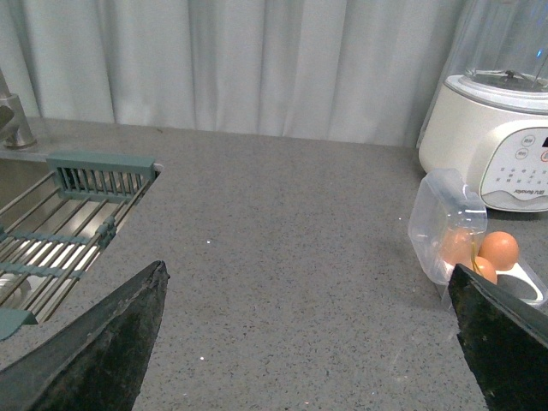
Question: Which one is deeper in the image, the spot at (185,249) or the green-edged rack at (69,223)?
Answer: the green-edged rack at (69,223)

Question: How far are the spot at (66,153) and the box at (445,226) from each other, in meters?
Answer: 0.647m

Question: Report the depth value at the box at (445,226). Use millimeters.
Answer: 337mm

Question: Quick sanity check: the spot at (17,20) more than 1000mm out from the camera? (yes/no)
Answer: no

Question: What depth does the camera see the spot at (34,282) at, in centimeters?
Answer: 45.2cm

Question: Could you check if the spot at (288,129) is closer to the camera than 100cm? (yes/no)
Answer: yes

